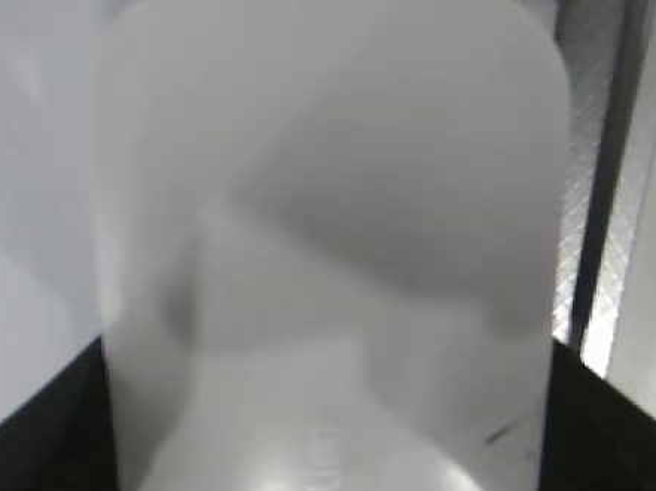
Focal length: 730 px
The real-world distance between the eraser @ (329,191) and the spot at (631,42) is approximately 6 cm.
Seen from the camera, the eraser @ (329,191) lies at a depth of 8 cm.
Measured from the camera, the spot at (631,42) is 11 cm away.
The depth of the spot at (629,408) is 9 cm.
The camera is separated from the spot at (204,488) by 10 cm.
